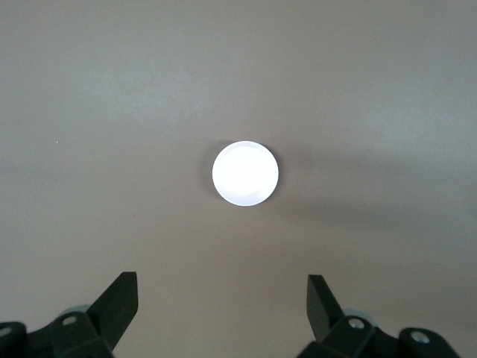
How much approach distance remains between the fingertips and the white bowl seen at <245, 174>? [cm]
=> 40.4 centimetres
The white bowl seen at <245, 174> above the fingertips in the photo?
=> yes
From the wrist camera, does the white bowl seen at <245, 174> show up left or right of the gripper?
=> right
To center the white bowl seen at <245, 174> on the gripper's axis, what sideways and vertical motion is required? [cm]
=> 1.9 centimetres right, 4.3 centimetres up
